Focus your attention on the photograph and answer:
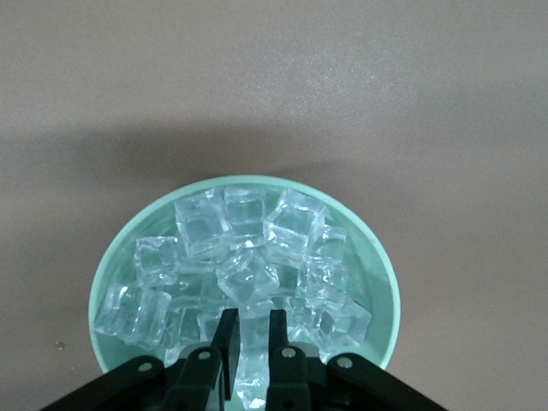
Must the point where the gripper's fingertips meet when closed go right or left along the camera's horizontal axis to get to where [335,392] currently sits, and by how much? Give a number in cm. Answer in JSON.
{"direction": "right", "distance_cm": 3.0}

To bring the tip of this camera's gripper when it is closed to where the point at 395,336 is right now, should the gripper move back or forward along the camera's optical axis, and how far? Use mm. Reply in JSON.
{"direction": "back", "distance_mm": 21}

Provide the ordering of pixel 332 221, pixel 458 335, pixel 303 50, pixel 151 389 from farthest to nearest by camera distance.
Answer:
1. pixel 458 335
2. pixel 303 50
3. pixel 332 221
4. pixel 151 389

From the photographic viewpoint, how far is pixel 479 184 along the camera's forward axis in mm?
187

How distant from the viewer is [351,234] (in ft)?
0.471

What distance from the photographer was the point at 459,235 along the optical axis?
0.194 metres

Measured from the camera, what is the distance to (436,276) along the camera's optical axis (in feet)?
0.658

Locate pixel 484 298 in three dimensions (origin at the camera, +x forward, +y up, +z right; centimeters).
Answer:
(20.6, -5.7, 13.1)

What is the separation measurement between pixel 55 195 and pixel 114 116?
0.055m

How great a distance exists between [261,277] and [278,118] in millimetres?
82

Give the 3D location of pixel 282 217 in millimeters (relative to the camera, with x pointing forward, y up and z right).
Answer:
(145, -5, 3)

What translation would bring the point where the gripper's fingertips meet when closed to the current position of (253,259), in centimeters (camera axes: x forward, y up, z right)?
(-0.9, 3.5, 0.0)

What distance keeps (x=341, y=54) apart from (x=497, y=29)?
81mm

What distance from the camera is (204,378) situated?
102 millimetres

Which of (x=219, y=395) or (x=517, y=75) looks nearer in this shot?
(x=219, y=395)

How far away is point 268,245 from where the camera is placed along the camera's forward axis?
0.152 metres

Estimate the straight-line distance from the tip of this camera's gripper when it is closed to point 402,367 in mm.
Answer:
117

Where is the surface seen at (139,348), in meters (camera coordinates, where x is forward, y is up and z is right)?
(0.154, -0.067, -0.064)

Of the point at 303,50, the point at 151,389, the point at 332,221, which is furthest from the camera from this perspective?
the point at 303,50

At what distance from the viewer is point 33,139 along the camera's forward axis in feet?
0.557

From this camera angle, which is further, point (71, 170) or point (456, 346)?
point (456, 346)

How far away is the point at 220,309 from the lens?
161 millimetres

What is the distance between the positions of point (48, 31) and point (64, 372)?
0.642ft

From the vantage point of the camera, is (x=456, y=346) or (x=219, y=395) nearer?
(x=219, y=395)

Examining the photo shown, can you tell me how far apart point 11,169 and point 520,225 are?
28.7cm

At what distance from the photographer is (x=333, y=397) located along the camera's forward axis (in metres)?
0.104

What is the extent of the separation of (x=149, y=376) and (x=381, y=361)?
0.098 m
